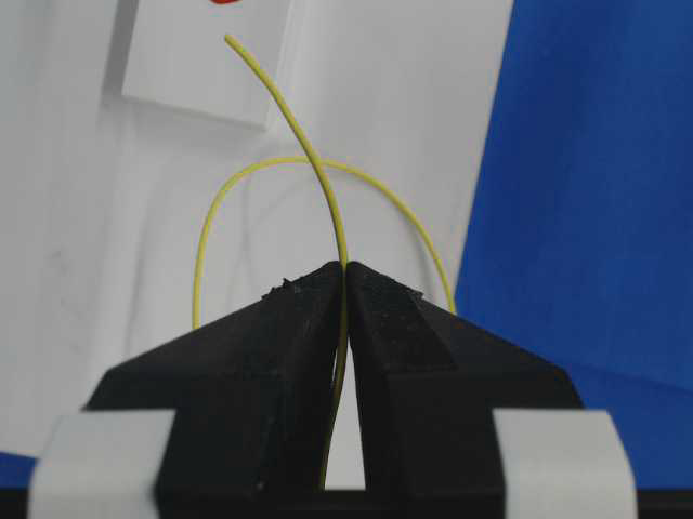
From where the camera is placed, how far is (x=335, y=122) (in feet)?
0.93

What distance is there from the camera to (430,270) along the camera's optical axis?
28.8cm

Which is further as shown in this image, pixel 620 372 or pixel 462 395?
pixel 620 372

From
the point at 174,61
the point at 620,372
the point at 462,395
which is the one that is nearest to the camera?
the point at 462,395

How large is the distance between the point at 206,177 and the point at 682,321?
0.709 ft

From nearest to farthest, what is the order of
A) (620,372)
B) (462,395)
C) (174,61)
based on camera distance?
(462,395), (174,61), (620,372)

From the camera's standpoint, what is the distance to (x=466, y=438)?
6.8 centimetres

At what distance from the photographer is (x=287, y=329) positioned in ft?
0.32

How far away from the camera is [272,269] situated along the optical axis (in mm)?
283

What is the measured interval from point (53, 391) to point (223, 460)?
23.9 cm

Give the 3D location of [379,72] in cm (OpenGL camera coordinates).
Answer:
(1.9, 7.5, -28.5)

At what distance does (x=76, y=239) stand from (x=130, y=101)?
0.06 meters

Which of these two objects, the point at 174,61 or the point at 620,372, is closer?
the point at 174,61

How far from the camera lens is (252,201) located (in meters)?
0.28

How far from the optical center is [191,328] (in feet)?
0.93

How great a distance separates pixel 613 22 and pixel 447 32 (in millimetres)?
74

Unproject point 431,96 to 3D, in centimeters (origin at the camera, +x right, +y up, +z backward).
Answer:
(4.1, 6.6, -28.8)

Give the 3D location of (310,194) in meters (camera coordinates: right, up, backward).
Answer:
(-0.010, 0.025, -0.284)

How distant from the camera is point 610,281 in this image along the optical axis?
0.30m

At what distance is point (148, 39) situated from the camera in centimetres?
25.8

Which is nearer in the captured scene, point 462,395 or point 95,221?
point 462,395

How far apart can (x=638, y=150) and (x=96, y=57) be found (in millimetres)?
230

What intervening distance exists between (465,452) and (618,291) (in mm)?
260
